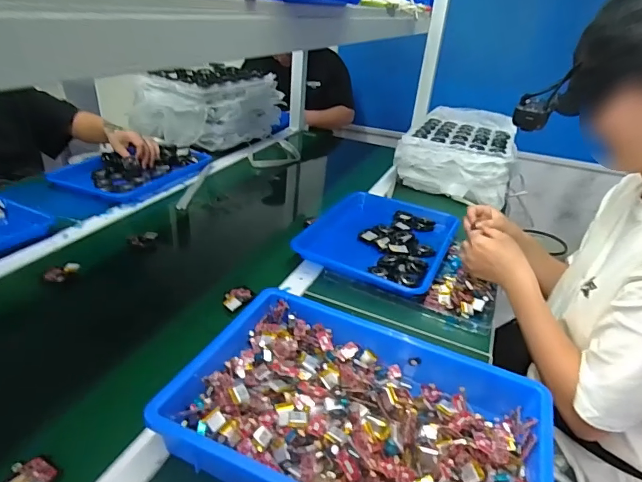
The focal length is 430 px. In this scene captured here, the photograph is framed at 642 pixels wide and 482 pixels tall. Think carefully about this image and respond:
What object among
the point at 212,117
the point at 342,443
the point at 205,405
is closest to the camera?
the point at 342,443

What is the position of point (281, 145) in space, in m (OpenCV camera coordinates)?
(-0.123, -0.299, 1.363)

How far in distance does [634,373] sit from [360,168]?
1366 millimetres

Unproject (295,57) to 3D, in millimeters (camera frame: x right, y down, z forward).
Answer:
(-81, -582, 1371)

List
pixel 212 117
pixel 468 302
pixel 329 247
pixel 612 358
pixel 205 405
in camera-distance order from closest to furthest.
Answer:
pixel 205 405 < pixel 612 358 < pixel 468 302 < pixel 329 247 < pixel 212 117

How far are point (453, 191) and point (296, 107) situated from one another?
69.2cm

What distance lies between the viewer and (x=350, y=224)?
0.869 m

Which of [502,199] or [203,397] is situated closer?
[203,397]

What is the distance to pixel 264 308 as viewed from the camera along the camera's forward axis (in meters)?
0.586

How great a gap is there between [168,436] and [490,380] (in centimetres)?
36.5

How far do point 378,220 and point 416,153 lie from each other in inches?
10.51

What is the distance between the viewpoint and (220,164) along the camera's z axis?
1142 mm

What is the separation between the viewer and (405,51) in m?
1.766

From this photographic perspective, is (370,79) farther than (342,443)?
Yes

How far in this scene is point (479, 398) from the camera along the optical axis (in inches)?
20.88

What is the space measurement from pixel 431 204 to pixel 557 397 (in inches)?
23.21

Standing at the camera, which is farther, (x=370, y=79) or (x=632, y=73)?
(x=370, y=79)

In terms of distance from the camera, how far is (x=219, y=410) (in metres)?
0.447

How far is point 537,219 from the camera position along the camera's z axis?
1941mm

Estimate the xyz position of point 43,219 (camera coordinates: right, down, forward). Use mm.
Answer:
(-539, -41, 840)

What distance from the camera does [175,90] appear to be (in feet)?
3.787

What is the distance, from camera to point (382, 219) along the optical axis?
92.7 centimetres

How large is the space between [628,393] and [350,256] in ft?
1.433
